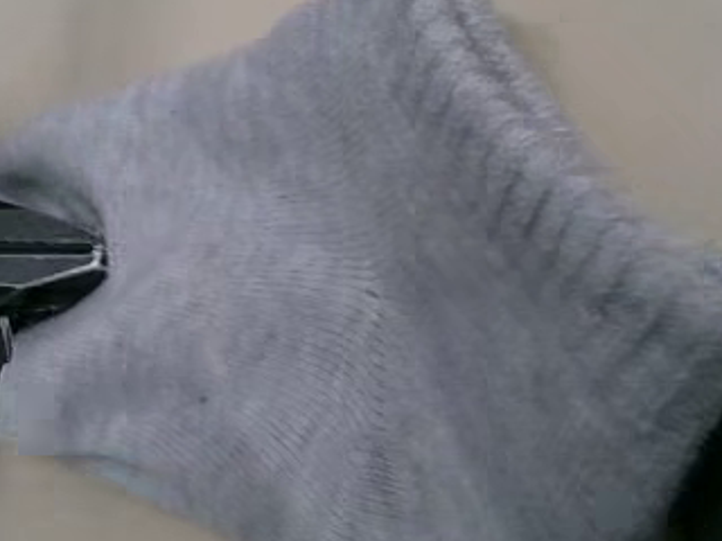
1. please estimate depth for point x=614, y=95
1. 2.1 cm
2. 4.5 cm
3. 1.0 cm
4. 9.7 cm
4.
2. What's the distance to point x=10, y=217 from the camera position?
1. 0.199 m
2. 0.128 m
1.
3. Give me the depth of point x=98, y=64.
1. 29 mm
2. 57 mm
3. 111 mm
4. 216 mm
4.
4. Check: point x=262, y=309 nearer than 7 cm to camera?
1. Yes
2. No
2.
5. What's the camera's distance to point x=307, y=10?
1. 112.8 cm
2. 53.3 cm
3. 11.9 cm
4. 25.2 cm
3.
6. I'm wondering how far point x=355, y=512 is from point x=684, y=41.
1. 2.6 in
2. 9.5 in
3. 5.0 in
1.
